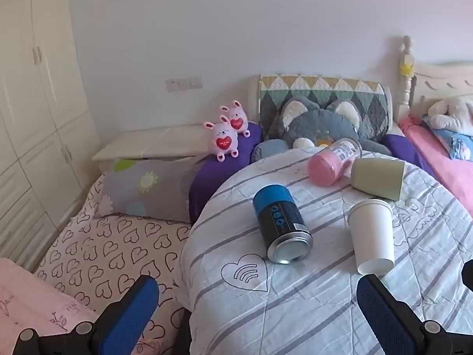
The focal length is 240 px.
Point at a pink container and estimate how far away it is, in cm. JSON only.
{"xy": [333, 162], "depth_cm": 43.8}
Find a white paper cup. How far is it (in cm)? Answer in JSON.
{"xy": [371, 238], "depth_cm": 29.3}
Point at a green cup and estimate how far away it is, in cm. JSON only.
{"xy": [377, 179], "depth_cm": 40.4}
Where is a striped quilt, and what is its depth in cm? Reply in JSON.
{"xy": [300, 321], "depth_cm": 26.3}
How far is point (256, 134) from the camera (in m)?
1.098
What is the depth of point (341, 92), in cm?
105.0
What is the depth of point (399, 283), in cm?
28.5
